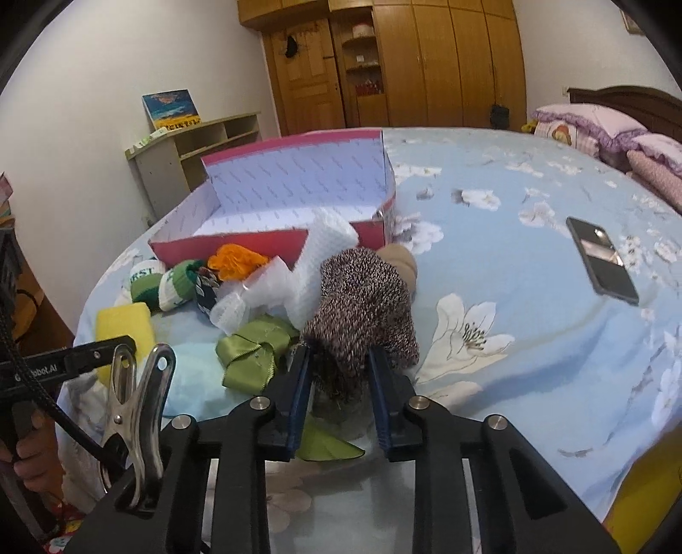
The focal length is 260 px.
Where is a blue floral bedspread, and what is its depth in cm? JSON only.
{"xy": [517, 335], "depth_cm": 15.6}
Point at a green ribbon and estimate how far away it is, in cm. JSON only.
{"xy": [249, 354], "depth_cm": 14.6}
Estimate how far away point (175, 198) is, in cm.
124.4
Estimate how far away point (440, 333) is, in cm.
17.1
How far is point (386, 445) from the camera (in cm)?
6.6
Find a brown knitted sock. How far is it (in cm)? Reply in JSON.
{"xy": [363, 310], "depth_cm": 12.4}
